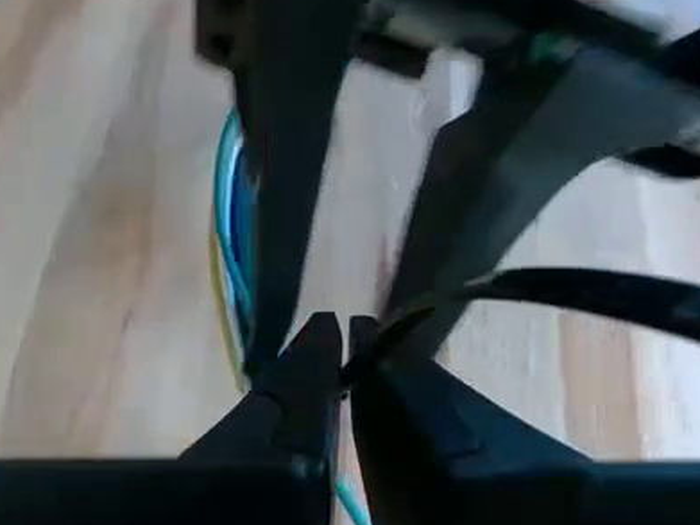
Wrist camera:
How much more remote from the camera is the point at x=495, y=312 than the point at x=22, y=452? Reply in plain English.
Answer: The point at x=495, y=312 is 6cm farther back.
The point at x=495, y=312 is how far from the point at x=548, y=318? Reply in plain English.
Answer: About 2cm.
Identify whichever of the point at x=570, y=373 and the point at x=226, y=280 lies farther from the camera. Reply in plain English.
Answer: That would be the point at x=570, y=373.
